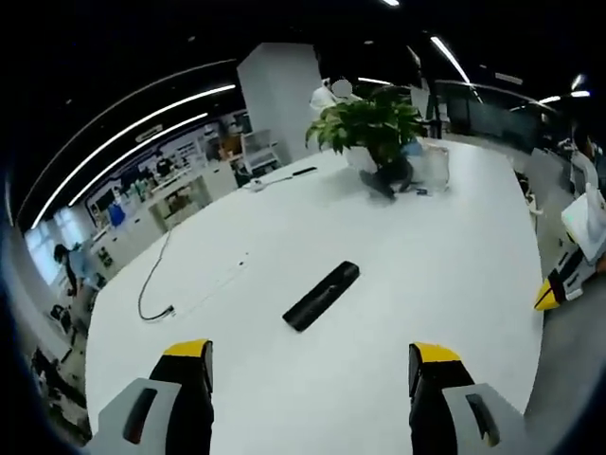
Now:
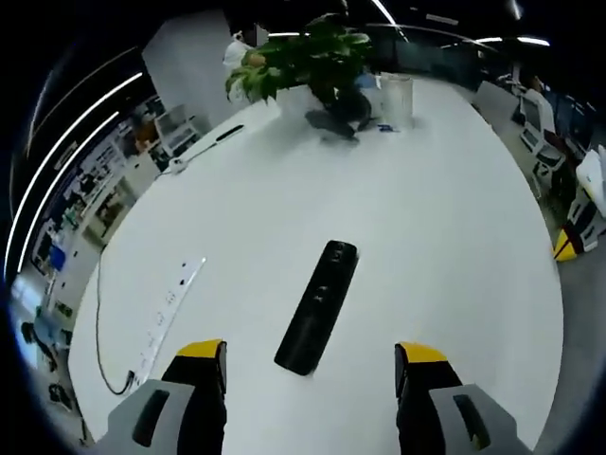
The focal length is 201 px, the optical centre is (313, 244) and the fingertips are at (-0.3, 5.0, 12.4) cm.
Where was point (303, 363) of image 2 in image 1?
[300, 322]
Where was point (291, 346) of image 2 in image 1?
[297, 311]
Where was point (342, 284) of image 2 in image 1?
[342, 288]
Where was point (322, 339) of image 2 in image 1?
[318, 313]
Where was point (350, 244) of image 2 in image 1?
[357, 266]
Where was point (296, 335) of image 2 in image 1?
[304, 306]
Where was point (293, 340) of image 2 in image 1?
[300, 308]
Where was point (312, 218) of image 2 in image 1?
[341, 246]
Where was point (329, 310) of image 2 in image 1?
[329, 299]
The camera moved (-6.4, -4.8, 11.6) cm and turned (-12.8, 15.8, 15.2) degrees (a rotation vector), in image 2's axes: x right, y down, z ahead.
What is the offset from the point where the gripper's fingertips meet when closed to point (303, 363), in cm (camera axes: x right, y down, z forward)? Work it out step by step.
Same point in image 1: (300, 322)
Lens distortion: too large to triangulate
Estimated depth ~ 16.3 cm
Right of the camera ~ -0.9 cm
Down from the camera ~ 11.1 cm
From the fingertips = (right, down, depth) - fingertips = (-0.9, 11.1, 16.3) - (-0.3, 5.0, 12.4) = (-0.6, 6.1, 3.9) cm
If I closed now, would that point be between the fingertips? no
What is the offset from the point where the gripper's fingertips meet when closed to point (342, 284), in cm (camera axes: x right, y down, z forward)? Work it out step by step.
Same point in image 1: (342, 288)
Lens distortion: small
Without the rotation = (342, 288) rotated by (12.8, -15.8, -15.2) degrees = (291, 241)
Disparity in x = 291 - 342 = -51 px
Pixels from centre = 291 - 313 = -22 px
Depth = (focal length * move right - pixels from centre * move ahead) / disparity = (201 * (-6.4) - (-22) * 11.6) / (-51) = (-1286.4 - (-255.2)) / (-51) = -1031.2 / (-51) = 20.2 cm
Right of the camera = (x - centre x) * depth / focal length = (342 - 313) * 20.2 / 201 = 2.9 cm
Down from the camera = (y - centre y) * depth / focal length = (284 - 244) * 20.2 / 201 = 4.0 cm
From the fingertips = (right, down, depth) - fingertips = (2.9, 4.0, 20.2) - (-0.3, 5.0, 12.4) = (3.2, -1.0, 7.8) cm
If I closed now, would that point be between the fingertips? no
